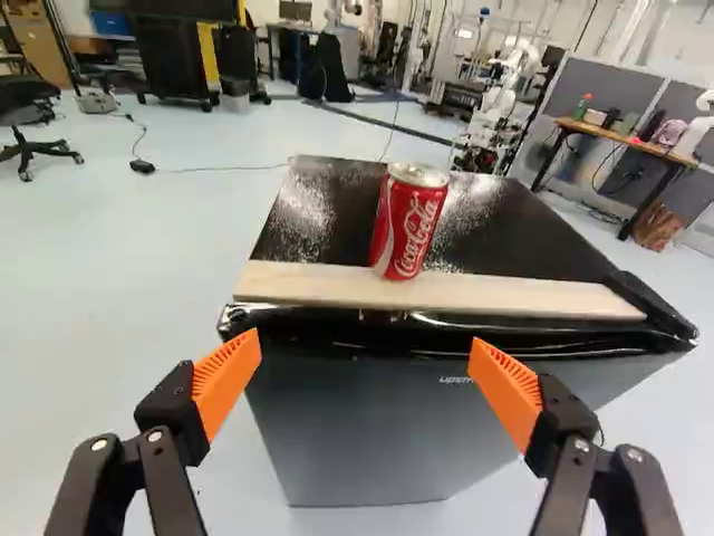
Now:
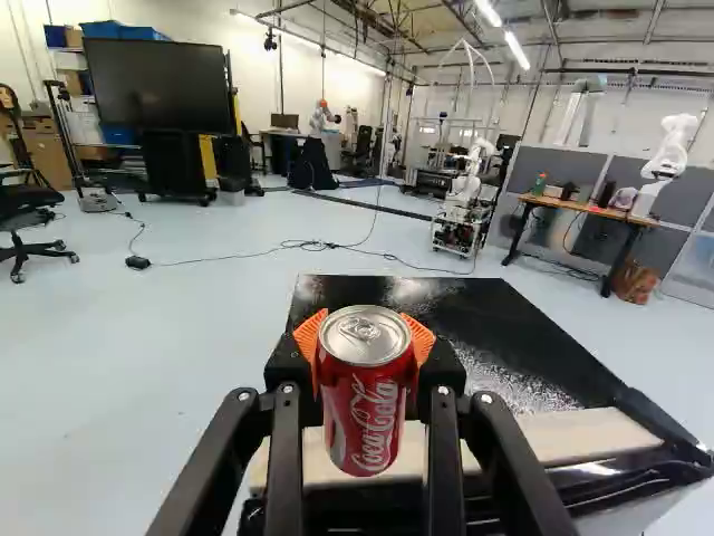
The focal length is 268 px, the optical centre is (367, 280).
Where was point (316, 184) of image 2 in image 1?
[328, 95]
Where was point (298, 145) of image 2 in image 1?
[310, 44]
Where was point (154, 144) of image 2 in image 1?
[150, 34]
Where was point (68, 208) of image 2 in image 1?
[67, 108]
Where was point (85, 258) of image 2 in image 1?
[89, 160]
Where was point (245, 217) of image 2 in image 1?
[251, 127]
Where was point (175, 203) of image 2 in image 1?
[176, 107]
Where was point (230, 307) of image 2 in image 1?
[237, 217]
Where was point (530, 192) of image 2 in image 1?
[569, 116]
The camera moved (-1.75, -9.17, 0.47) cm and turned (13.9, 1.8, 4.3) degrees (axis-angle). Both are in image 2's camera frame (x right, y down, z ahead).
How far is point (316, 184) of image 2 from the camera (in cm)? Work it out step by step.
Match in image 1: (328, 95)
Lens distortion: small
With the camera's turn undone = (328, 95) rotated by (-13.9, -1.8, -4.3) degrees = (315, 181)
Parallax in y = 181 - 184 = -3 px, too small to triangulate
Depth by eye: about 567.3 cm
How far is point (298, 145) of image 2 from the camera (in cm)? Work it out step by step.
Match in image 1: (310, 44)
Lens distortion: small
With the camera's turn undone = (310, 44) rotated by (-13.9, -1.8, -4.3) degrees = (298, 144)
Parallax in y = 144 - 145 = -1 px, too small to triangulate
Depth by eye: about 629.9 cm
